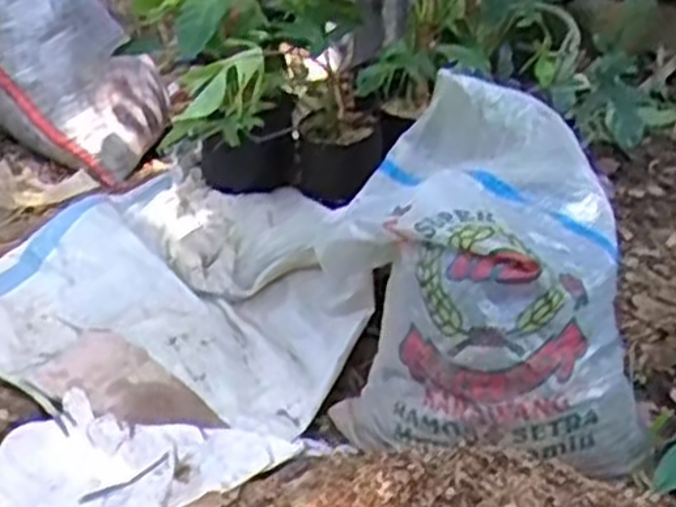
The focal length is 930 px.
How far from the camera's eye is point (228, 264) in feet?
5.058

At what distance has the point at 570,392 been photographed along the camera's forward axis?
46.79 inches

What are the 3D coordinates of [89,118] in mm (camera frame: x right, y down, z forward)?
(-487, -265, 1830)

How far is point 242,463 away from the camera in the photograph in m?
1.228

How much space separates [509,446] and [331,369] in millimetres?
366

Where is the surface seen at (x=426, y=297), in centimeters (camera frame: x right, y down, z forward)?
(11.7, 5.8, 121.9)

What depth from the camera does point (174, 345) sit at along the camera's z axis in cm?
142.6

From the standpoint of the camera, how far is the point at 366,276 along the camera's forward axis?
4.835 feet

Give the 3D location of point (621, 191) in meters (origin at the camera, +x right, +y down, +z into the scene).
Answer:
(0.566, -0.124, 1.836)

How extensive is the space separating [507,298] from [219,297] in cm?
54.0

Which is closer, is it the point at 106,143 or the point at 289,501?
the point at 289,501

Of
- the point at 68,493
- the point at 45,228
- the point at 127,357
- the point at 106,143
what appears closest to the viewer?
the point at 68,493

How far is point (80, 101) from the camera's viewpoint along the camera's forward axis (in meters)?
1.834

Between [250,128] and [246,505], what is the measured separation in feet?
1.865

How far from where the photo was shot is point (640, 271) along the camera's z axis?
1.654 meters

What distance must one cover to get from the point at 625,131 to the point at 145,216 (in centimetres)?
85.4

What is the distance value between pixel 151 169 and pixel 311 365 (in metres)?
0.626

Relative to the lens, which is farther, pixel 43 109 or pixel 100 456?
pixel 43 109

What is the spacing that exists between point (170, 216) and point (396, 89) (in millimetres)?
459

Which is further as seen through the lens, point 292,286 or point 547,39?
point 547,39

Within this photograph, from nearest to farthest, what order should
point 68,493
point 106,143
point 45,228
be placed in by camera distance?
point 68,493 → point 45,228 → point 106,143

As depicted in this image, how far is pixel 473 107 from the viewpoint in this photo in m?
1.368

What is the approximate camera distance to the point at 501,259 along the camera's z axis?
3.774ft
